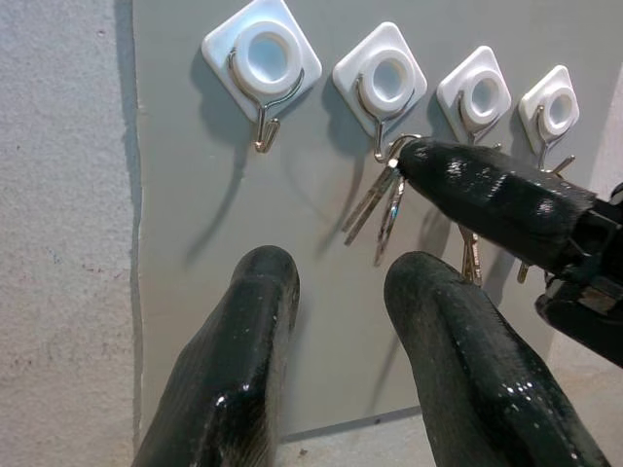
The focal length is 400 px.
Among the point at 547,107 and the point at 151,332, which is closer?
the point at 151,332

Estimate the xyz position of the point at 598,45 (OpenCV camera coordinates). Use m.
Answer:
(0.175, -0.116, 0.247)

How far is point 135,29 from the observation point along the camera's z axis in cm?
15.1

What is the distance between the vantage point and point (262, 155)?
18.3 centimetres

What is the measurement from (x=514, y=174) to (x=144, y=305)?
160 millimetres

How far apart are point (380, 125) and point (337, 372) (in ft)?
0.462

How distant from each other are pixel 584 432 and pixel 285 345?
5.2cm

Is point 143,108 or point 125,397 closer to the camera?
point 143,108

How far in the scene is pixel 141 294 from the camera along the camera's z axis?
0.178 m

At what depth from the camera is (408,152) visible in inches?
5.93

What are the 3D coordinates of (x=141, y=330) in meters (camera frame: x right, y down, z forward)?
(-0.081, 0.045, 0.182)

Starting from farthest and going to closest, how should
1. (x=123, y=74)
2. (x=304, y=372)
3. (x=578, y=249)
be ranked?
1. (x=304, y=372)
2. (x=123, y=74)
3. (x=578, y=249)

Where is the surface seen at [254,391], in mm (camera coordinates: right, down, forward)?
(-9, 24, 58)

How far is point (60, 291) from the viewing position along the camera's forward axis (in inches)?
6.52

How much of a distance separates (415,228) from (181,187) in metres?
0.128

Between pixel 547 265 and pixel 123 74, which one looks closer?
pixel 547 265

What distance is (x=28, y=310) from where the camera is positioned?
0.163 metres

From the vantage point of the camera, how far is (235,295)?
0.248 ft

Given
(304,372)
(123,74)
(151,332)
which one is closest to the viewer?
(123,74)

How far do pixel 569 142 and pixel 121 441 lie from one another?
314 millimetres

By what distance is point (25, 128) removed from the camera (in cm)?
14.7

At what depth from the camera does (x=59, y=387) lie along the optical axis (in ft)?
0.575

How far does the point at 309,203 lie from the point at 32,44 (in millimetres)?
125
